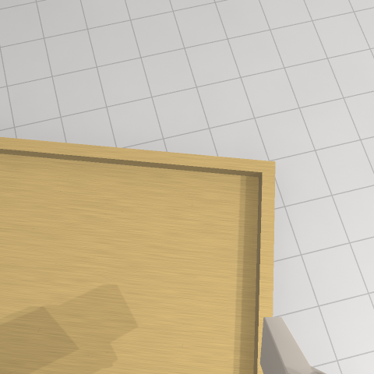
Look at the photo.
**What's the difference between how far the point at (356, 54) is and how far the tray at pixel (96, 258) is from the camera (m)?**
0.055 m

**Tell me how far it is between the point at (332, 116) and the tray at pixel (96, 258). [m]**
0.162 m

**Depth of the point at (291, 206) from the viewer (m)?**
0.282 m

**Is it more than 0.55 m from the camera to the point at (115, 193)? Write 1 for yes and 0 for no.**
0

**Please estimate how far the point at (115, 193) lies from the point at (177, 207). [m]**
0.036 m

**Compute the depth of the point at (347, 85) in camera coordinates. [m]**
0.308 m

